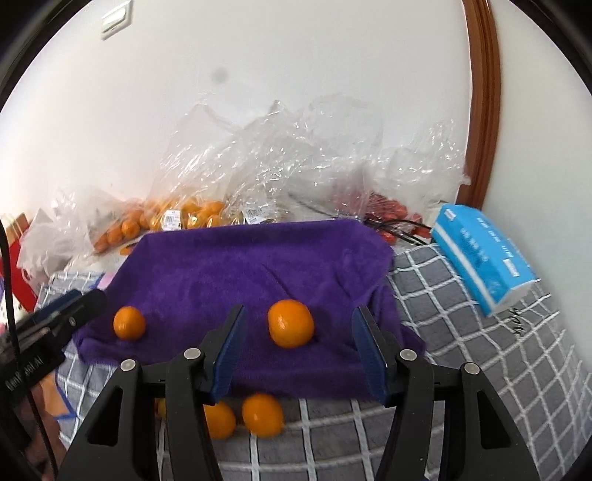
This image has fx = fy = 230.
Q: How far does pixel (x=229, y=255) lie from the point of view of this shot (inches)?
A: 12 in
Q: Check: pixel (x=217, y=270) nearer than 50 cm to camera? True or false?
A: true
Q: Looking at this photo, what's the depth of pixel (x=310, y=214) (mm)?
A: 330 mm
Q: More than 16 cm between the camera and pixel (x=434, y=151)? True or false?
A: true
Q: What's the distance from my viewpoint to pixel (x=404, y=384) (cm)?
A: 6 cm
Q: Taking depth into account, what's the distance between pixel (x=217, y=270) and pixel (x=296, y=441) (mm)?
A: 221 mm
